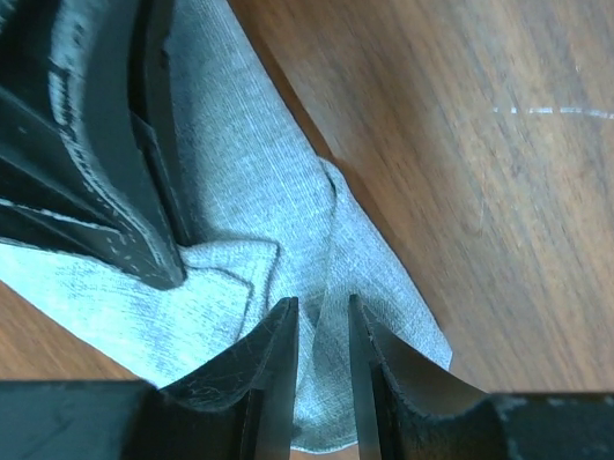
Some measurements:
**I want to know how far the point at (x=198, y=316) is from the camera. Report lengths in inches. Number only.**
6.4

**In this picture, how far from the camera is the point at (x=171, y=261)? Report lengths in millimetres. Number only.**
143

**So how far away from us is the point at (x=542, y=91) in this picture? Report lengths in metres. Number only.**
0.134

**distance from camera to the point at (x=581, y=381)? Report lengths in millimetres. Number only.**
160

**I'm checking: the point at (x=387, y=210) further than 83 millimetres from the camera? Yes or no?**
Yes

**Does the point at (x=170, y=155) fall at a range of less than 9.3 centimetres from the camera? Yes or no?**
No

